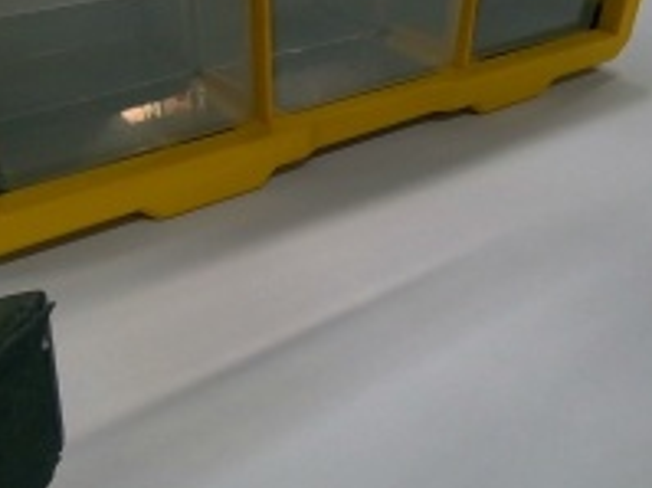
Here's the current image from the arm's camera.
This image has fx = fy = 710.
Question: closer one? the point at x=489, y=253 / the point at x=204, y=329
Answer: point at x=204, y=329

Question: Looking at this photo, what's the depth of the point at x=273, y=1 (cm)? Digits only.
Answer: 29.0

Question: distance from camera to the point at x=506, y=250 (cm)? Digits only.
Answer: 29.0

Question: Tell me how far into the scene the point at x=568, y=171 sits, measured from the camera. Give it in cm. Digits only.
Answer: 34.4

Question: farther from camera: the point at x=211, y=14 than the point at x=185, y=486? True or false?
Answer: True.

Question: How much distance lies between the point at x=204, y=329 and the point at x=568, y=171, point to point (cm)? Digits only.
Answer: 19.7

